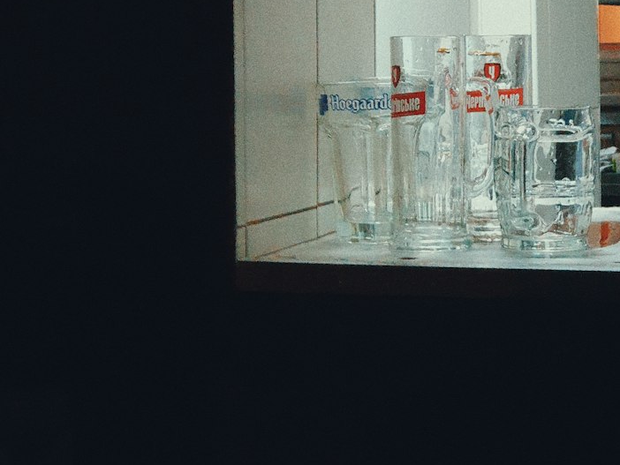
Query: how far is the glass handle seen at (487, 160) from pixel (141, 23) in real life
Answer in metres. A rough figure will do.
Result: 0.4 metres
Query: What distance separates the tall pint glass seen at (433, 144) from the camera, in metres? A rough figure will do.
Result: 2.0 metres
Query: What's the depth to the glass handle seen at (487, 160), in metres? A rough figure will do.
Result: 2.1 metres
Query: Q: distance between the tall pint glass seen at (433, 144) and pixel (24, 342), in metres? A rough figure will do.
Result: 0.4 metres
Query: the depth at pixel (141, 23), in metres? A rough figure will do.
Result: 2.0 metres
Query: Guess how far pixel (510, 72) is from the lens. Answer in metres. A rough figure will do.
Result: 2.1 metres
